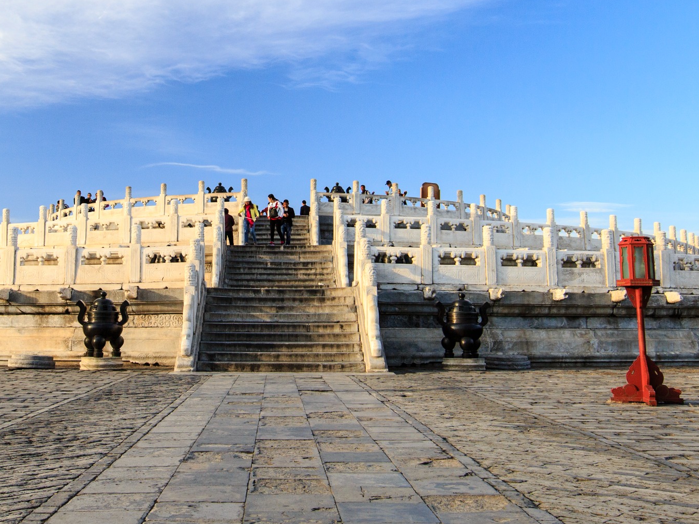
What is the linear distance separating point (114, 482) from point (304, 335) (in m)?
11.2

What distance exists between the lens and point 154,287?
56.9ft

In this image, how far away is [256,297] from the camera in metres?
18.4

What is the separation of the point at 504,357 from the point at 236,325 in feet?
17.7

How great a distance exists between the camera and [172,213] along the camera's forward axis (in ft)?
82.3

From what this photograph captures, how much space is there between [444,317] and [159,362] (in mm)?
5693

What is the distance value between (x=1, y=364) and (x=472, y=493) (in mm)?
14506

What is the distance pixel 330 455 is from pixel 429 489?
4.56 ft

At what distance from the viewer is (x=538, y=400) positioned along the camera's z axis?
1164cm

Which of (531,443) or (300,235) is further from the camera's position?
(300,235)

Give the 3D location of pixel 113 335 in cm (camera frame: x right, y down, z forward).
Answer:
(-454, 140, 1609)

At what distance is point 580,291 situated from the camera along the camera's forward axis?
1856 cm

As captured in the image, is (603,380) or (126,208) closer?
(603,380)

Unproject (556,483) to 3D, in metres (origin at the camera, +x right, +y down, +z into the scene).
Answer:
(1.35, 1.46, 6.02)

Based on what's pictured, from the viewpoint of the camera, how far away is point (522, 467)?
258 inches

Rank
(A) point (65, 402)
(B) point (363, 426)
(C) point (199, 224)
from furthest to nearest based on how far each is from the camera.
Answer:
(C) point (199, 224) → (A) point (65, 402) → (B) point (363, 426)

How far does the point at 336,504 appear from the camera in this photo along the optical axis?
5184 mm

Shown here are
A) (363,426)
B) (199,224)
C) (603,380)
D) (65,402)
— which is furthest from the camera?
(199,224)

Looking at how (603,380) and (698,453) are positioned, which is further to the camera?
(603,380)

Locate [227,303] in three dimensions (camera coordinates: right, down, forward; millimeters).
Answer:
(-2626, 868, 18017)

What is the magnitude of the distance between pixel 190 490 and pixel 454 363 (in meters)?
11.6

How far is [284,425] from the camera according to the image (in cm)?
852

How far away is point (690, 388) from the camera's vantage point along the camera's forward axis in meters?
13.9
